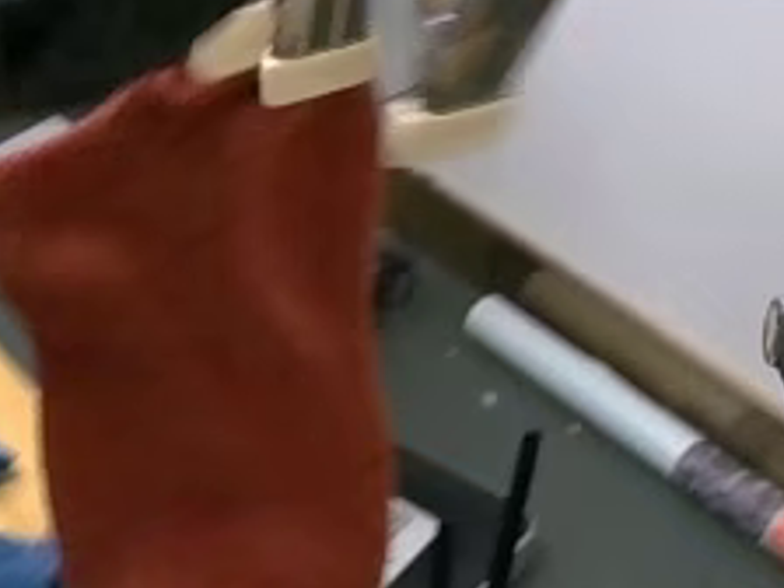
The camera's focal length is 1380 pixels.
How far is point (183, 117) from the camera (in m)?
0.254
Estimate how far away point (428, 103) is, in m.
0.224
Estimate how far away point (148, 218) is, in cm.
27.3
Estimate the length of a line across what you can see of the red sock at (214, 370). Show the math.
Physical size ≈ 7.7 cm
Edge pixels: (39, 377), (375, 365)
Size in pixels = sqrt((375 - 39)^2 + (377 - 365)^2) = 336 px
